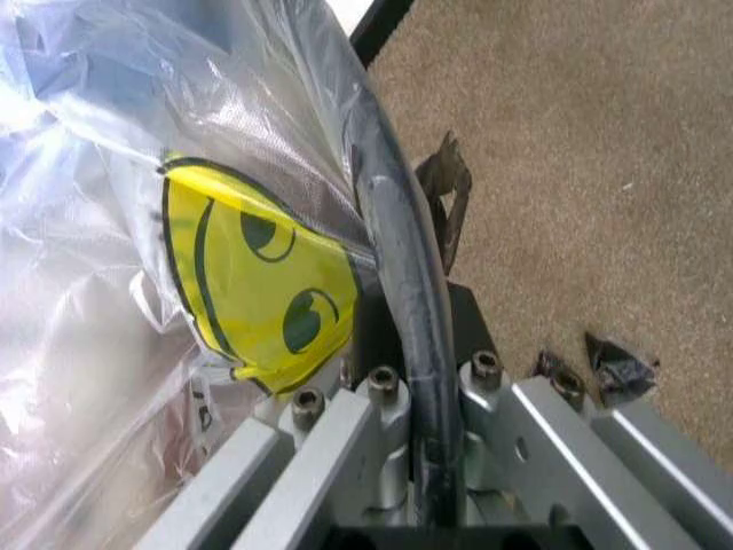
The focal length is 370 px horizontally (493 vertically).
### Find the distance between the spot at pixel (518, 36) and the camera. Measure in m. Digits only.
0.411

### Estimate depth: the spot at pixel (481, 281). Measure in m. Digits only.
0.425

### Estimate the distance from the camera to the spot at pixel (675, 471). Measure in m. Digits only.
0.064

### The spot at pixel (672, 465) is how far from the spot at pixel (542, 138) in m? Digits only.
0.386

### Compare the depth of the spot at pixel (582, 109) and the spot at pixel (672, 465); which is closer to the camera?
spot at pixel (672, 465)

